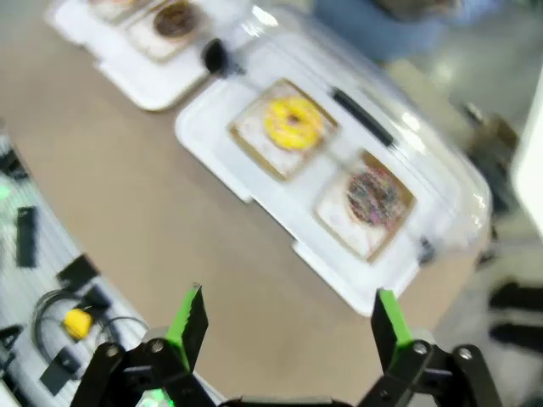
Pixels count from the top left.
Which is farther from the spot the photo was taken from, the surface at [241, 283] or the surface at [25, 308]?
the surface at [25, 308]

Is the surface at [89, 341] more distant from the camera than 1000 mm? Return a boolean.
false

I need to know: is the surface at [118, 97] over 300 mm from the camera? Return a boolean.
true

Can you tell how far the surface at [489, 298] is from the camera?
1326 mm

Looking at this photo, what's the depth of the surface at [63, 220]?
464 mm

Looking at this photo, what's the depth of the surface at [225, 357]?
456 mm

